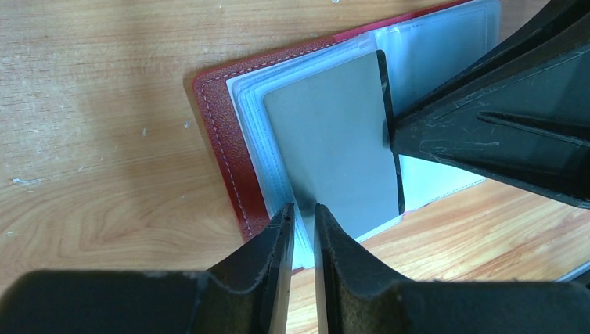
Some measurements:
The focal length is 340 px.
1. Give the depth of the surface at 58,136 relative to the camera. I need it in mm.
Around 109 mm.
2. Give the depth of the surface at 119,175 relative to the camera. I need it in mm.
Around 120 mm.
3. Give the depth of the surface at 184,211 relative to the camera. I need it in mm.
Around 135 mm.
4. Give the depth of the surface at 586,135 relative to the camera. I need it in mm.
Around 118 mm.
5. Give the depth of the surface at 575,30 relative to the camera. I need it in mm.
Around 107 mm.
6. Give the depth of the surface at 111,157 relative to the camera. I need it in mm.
Around 118 mm.
